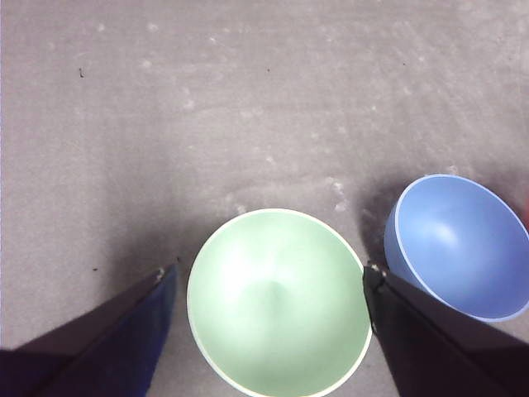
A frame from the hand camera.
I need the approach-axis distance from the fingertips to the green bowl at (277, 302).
18.8 cm
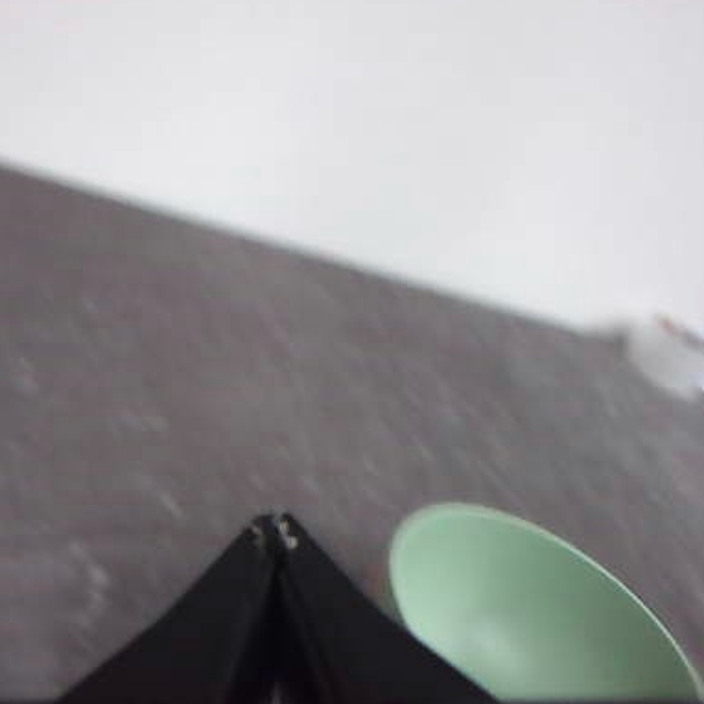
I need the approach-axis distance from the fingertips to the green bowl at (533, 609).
24.7 cm
